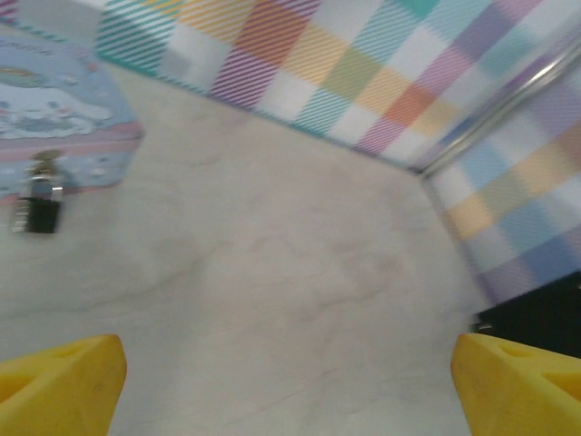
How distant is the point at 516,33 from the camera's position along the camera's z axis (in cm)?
66.0

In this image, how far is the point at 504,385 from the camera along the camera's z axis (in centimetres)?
7.3

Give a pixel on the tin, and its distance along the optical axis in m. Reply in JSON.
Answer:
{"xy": [54, 118], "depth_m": 0.294}

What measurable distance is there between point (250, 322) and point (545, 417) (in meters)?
0.33

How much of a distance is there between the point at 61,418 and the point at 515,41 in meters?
0.86

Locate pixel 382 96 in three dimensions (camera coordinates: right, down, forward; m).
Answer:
(0.193, -0.243, 0.705)

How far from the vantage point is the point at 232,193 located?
47.5 cm

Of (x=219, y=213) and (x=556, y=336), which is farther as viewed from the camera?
(x=556, y=336)

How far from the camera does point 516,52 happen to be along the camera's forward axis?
0.70 m

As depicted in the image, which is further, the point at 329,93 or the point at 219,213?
the point at 329,93

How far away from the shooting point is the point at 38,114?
28.7 cm

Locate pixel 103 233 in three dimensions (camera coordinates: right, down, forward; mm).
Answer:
(-175, 14, 342)

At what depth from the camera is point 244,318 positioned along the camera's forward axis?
37.7 cm

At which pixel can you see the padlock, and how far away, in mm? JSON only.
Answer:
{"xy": [38, 204], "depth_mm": 295}

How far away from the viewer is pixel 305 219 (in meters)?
0.53

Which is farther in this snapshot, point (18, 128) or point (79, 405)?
point (18, 128)

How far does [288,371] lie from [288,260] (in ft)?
0.46

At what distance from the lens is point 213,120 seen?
1.781ft

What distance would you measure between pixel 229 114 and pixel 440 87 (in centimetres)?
44.8
